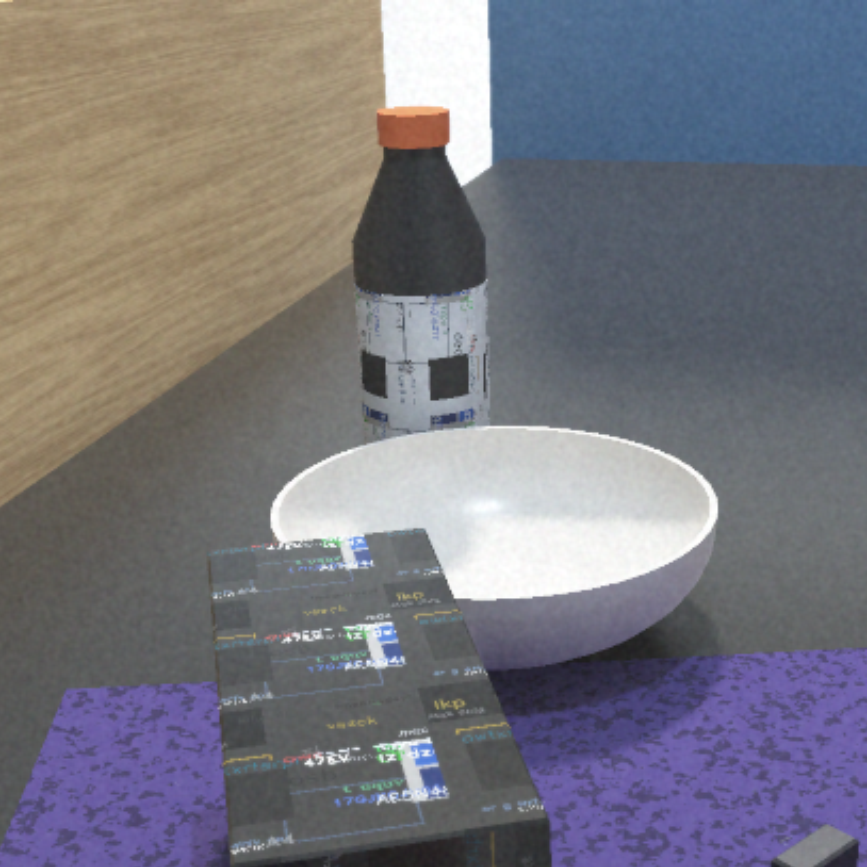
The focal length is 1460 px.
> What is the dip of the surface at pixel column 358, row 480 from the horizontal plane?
78 degrees
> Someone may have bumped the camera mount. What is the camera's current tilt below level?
20 degrees
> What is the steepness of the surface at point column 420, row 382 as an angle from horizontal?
90 degrees
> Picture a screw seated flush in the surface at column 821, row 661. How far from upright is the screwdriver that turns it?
2 degrees
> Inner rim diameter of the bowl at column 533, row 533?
160 millimeters
